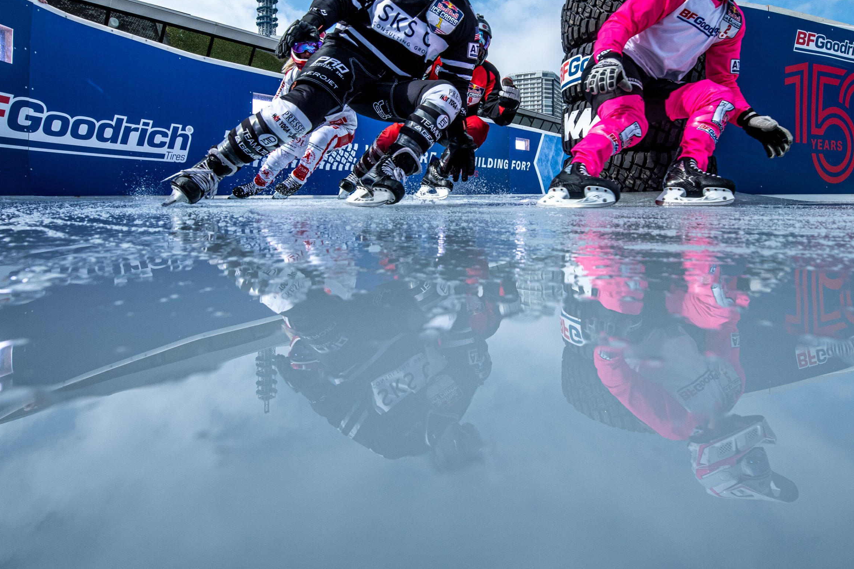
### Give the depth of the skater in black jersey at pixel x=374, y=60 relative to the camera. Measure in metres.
Approximately 2.20 m

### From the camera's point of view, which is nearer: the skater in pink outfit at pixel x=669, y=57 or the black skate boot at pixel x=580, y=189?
The black skate boot

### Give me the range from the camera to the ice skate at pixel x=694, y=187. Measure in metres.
Approximately 2.10 m

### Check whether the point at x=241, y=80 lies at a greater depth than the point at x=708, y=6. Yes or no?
Yes

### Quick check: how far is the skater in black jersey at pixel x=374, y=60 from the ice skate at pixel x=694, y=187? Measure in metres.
Approximately 1.17 m

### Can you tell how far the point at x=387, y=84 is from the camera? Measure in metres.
Approximately 2.26 m

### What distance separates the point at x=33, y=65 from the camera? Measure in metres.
Approximately 2.41 m

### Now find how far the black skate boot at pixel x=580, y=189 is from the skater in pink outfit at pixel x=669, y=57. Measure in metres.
Approximately 0.74 m

